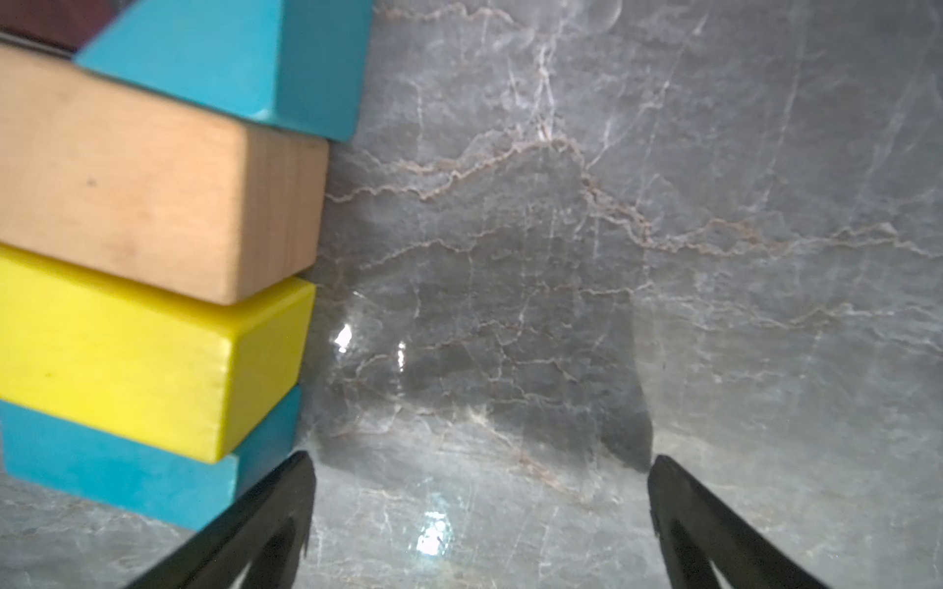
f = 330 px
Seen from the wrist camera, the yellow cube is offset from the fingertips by 57mm to the left.
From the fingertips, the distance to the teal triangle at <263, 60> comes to 99mm.
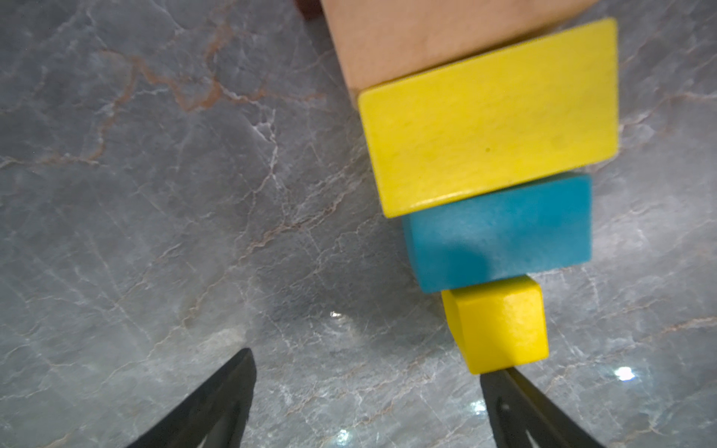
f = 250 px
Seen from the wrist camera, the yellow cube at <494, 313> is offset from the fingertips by 37mm to the right.
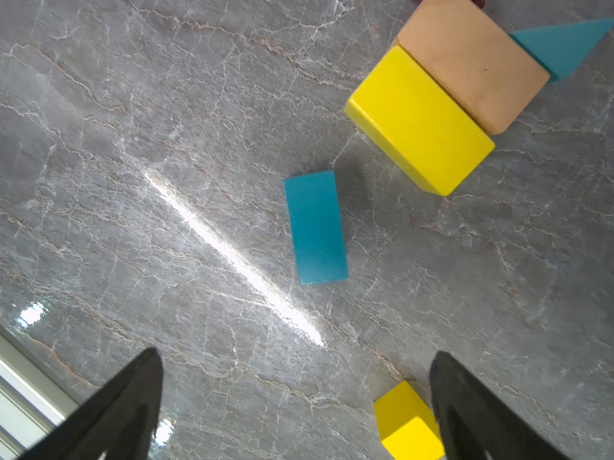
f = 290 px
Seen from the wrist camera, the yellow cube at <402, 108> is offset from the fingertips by 46mm to the right.
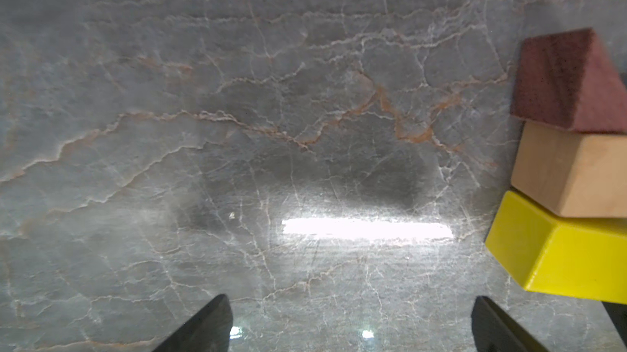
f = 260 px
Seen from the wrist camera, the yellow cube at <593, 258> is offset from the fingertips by 93mm to the right.
